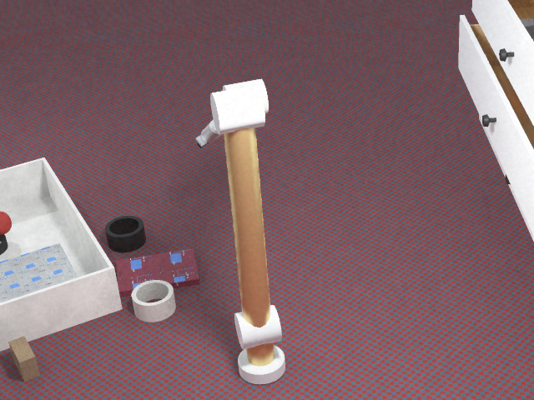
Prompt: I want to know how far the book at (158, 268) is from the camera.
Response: 2.48 metres

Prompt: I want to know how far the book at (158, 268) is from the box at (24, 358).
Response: 0.43 metres

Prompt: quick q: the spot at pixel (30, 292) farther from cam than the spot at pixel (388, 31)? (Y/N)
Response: N

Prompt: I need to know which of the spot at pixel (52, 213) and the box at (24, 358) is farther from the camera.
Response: the spot at pixel (52, 213)

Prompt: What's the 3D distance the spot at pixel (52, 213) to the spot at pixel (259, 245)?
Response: 0.98 metres

